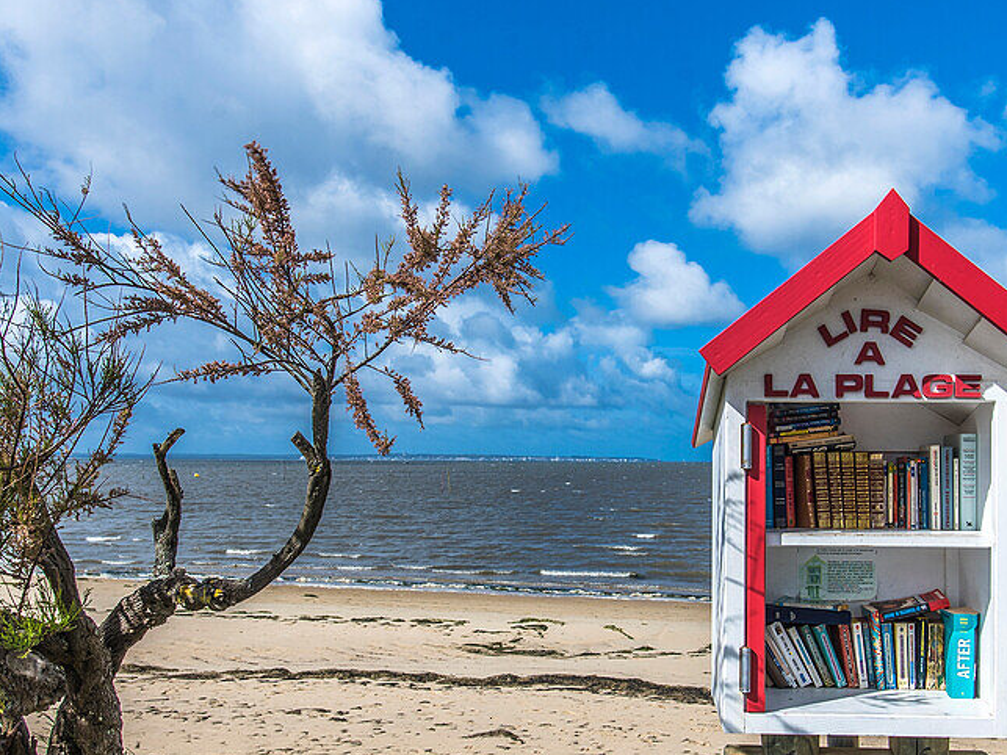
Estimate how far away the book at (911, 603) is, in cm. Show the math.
Edge pixels: (864, 615), (947, 598)
Actual size: about 36.4 cm
Size in pixels = sqrt((947 - 864)^2 + (615 - 598)^2) = 85 px
Focal length: about 880 px
Depth = focal length * actual size / size in pixels = 880 * 36.4 / 85 = 376.8 cm
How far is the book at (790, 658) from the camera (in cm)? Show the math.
Edge pixels: (774, 622), (806, 687)
Actual size: about 31.1 cm
Size in pixels = sqrt((806 - 774)^2 + (687 - 622)^2) = 72 px
Depth = focal length * actual size / size in pixels = 880 * 31.1 / 72 = 380.1 cm
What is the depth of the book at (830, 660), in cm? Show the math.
Edge pixels: (818, 626), (843, 687)
Actual size: about 28.5 cm
Size in pixels = sqrt((843 - 818)^2 + (687 - 626)^2) = 66 px
Depth = focal length * actual size / size in pixels = 880 * 28.5 / 66 = 380.0 cm
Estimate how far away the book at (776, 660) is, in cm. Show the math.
Edge pixels: (764, 625), (787, 688)
Actual size: about 28.7 cm
Size in pixels = sqrt((787 - 764)^2 + (688 - 625)^2) = 67 px
Depth = focal length * actual size / size in pixels = 880 * 28.7 / 67 = 377.0 cm
